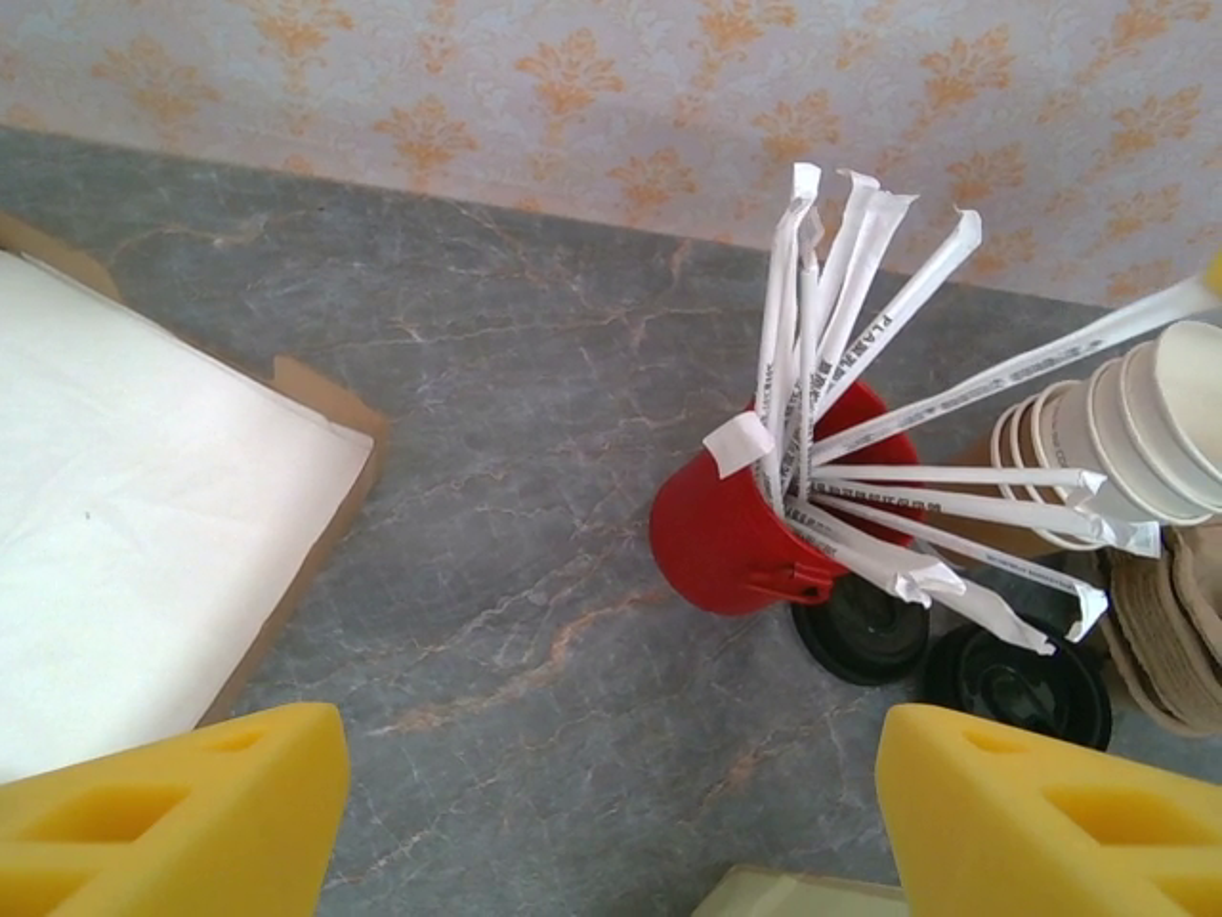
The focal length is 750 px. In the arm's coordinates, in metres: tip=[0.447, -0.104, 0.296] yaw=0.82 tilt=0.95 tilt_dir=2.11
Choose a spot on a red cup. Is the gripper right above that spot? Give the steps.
Red cup: pixel (736, 533)
Spot straight below the gripper: (396, 794)
Error right in the image: about 0.130 m
Error up in the image: about 0.108 m
Image right, in the arm's axes = (cos(yaw), sin(yaw)) = (cos(0.82), sin(0.82)) = (0.682, 0.731)
Image up, in the arm's axes = (-sin(yaw), cos(yaw)) = (-0.731, 0.682)
Move = error right * image right + error up * image up = 0.130 * (0.682, 0.731) + 0.108 * (-0.731, 0.682) = (0.010, 0.169) m
Goal = tip + move = (0.447, -0.104) + (0.010, 0.169) = (0.457, 0.065) m
Distance to move = sqrt(0.010^2 + 0.169^2) = 0.169 m
Lined up (within 0.02 m)? 0.169 >= 0.02, so no
